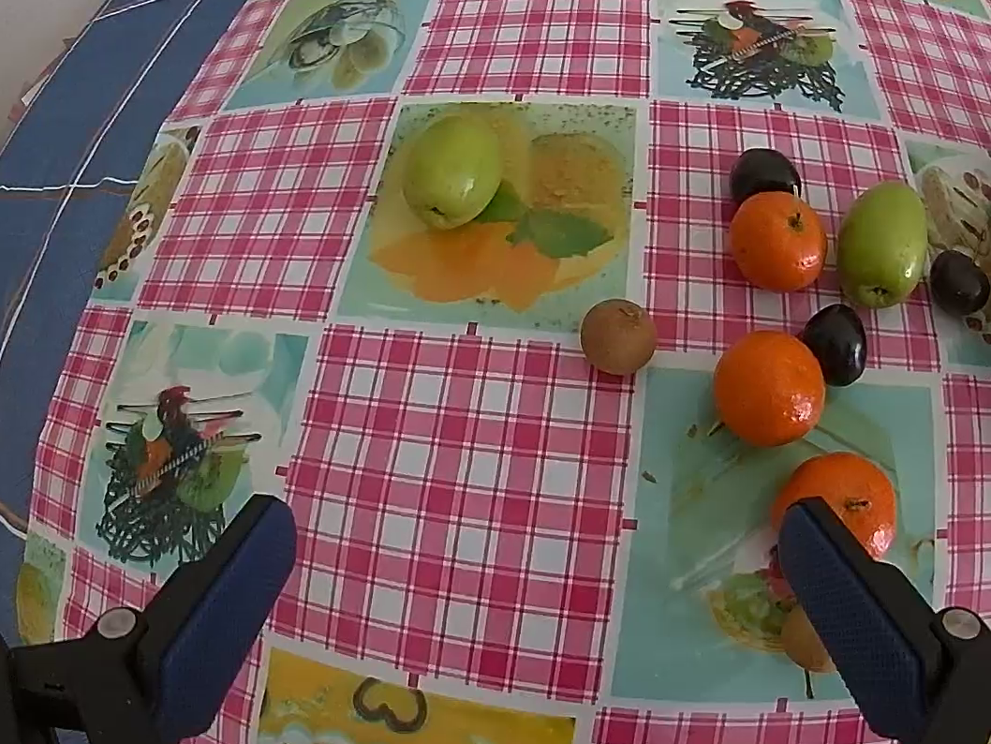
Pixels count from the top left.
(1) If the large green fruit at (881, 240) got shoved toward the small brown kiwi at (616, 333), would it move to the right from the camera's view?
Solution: No.
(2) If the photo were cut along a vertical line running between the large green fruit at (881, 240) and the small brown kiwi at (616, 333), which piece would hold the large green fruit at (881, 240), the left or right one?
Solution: Right.
